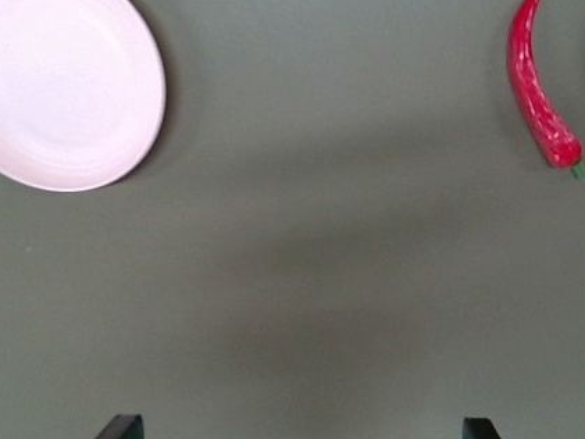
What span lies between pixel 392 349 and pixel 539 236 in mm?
189

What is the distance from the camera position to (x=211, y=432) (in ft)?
2.041

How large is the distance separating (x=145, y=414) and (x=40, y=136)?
0.322m

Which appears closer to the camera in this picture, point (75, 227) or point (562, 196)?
point (562, 196)

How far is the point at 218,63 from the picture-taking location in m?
0.475

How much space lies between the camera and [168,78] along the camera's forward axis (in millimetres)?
484

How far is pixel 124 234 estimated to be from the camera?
0.544m

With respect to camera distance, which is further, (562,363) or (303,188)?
(562,363)

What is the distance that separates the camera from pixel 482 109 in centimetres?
46.8

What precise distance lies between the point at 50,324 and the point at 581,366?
0.567 meters

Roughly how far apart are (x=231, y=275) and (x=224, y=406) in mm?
164

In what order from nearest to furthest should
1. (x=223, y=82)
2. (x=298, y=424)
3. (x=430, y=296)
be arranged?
1. (x=223, y=82)
2. (x=430, y=296)
3. (x=298, y=424)

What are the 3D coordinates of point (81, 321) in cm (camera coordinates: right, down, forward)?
(-22.1, 10.8, 58.5)

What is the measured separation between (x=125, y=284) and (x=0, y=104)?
200 millimetres

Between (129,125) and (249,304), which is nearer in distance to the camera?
(129,125)

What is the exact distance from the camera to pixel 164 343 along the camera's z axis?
1.917ft

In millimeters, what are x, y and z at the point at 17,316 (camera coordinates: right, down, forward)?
(-289, 102, 590)

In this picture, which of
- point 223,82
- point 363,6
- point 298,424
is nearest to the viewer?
point 363,6

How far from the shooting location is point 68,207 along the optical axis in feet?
1.767

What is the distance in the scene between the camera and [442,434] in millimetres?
594

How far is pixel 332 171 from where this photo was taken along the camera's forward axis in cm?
50.0

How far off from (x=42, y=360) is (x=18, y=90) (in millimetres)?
292

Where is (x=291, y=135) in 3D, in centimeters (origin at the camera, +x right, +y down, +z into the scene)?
(0.0, -7.6, 49.2)
